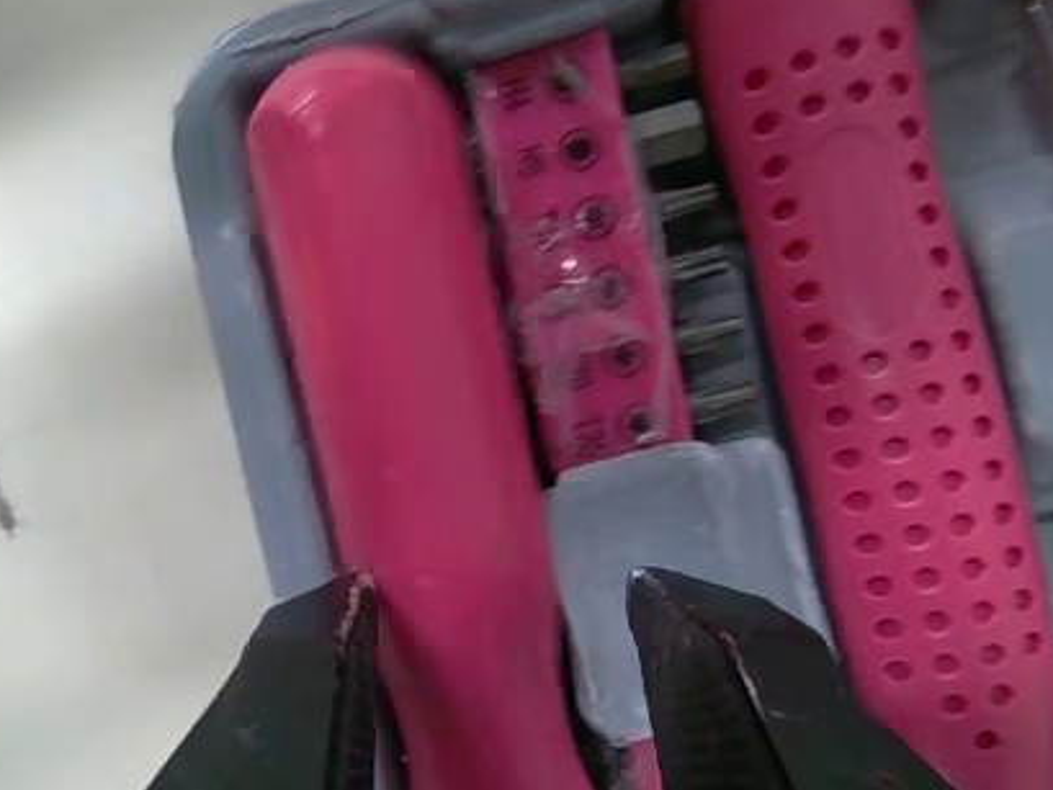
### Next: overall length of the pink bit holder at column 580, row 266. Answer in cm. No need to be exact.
About 5 cm, I think.

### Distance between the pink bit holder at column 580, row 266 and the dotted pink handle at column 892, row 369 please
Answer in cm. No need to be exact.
4 cm

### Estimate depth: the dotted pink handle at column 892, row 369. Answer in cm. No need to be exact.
That's 11 cm.

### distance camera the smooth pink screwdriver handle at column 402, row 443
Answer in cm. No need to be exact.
Its depth is about 11 cm.

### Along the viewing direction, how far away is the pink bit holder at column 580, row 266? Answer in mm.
The pink bit holder at column 580, row 266 sits about 113 mm away.

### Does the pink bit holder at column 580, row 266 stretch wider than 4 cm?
No

